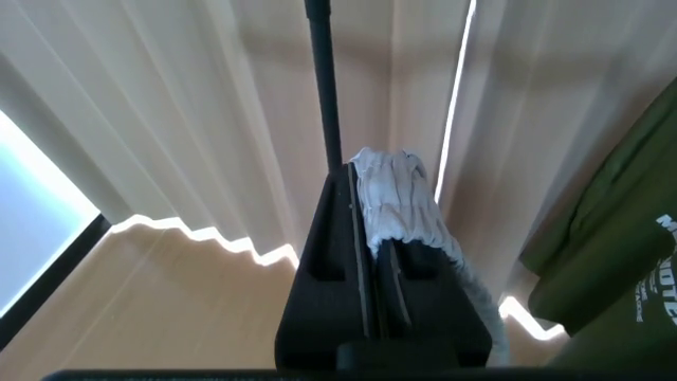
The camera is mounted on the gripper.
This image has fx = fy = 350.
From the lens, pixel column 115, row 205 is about 145.5 centimeters away.
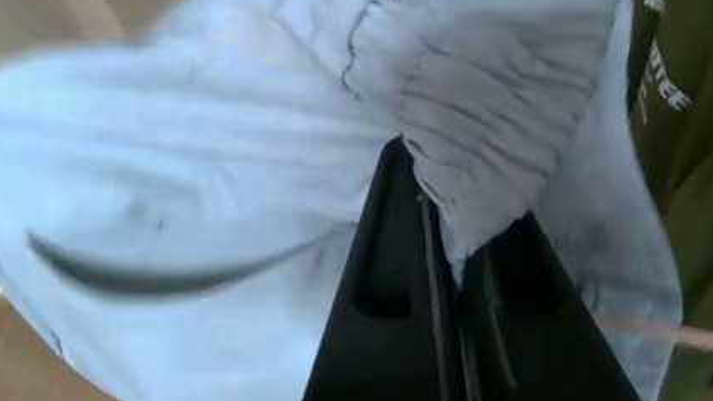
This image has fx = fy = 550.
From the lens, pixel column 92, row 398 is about 130.1 centimeters away.
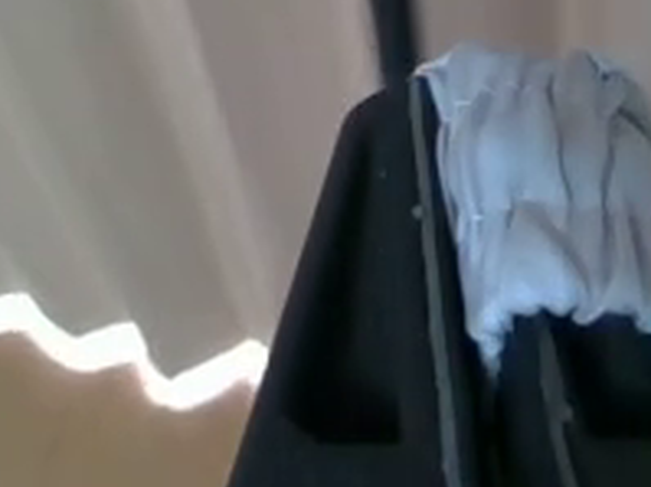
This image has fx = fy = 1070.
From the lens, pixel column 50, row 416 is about 140.8 centimeters away.
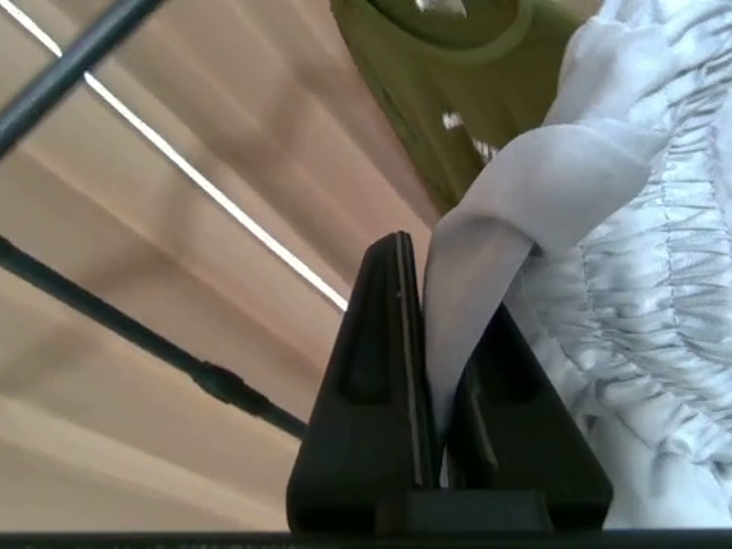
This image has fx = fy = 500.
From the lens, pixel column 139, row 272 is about 71.3 centimeters away.
